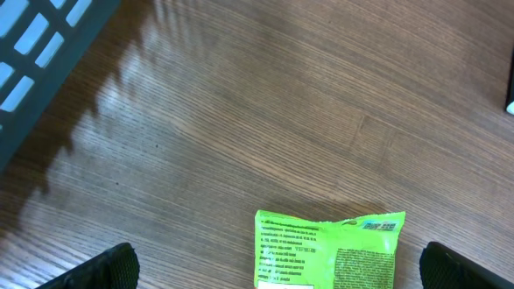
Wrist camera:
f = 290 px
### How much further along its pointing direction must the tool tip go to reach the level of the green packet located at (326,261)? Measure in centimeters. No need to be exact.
11 cm.

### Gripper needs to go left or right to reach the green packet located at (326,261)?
Right.

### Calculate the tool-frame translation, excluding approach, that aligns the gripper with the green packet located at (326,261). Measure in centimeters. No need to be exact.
Right 4 cm, then down 11 cm.

